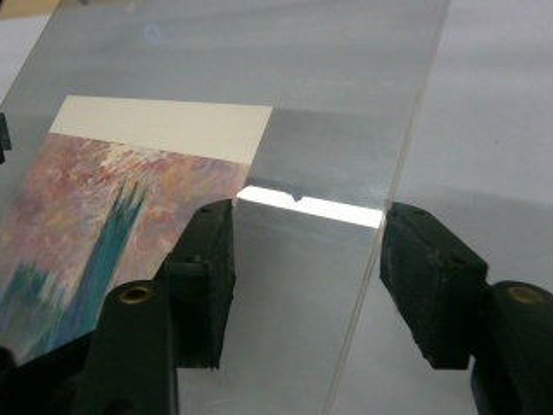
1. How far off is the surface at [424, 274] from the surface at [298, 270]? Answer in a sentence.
A string stretched from the surface at [298, 270] to the surface at [424, 274] would measure 7.4 cm.
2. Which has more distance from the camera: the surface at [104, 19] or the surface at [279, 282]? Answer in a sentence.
Comparing the surface at [104, 19] and the surface at [279, 282], the more distant object is the surface at [104, 19].
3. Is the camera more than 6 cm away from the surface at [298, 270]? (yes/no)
Yes
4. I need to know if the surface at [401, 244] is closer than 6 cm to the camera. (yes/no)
No
